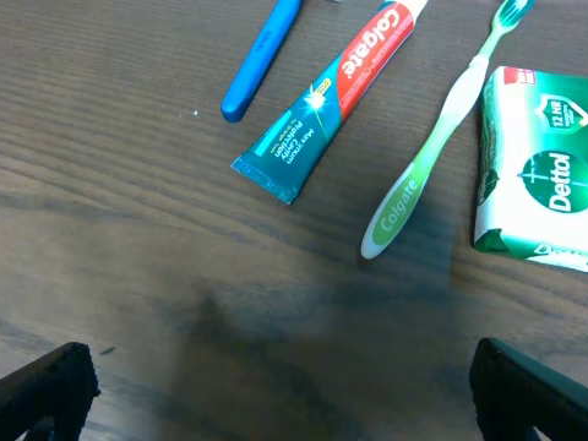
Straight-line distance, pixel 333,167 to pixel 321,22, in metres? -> approx. 0.098 metres
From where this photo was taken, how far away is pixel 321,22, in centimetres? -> approx. 23.4 centimetres
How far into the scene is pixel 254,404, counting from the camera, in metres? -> approx. 0.154 metres
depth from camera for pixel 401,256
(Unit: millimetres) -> approx. 178 millimetres
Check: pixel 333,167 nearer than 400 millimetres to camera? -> yes
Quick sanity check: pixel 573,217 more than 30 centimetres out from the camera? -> no
